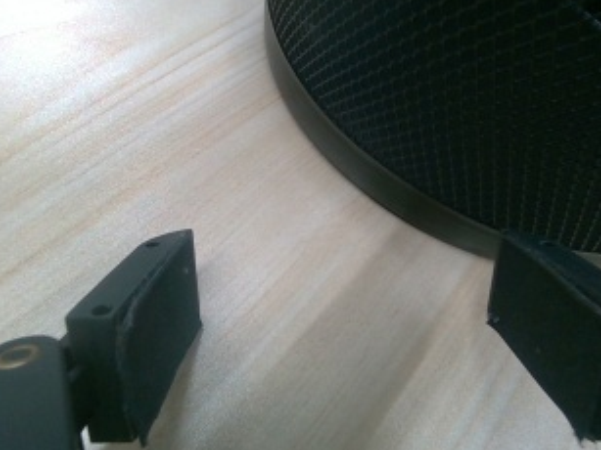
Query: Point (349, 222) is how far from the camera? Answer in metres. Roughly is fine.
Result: 0.13 m
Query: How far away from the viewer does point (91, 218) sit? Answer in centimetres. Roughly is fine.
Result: 11 cm
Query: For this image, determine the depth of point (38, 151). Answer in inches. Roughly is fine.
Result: 5 in
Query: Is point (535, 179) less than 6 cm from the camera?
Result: No
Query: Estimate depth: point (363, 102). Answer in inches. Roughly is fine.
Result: 5 in
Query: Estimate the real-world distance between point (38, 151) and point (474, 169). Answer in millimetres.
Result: 121 mm
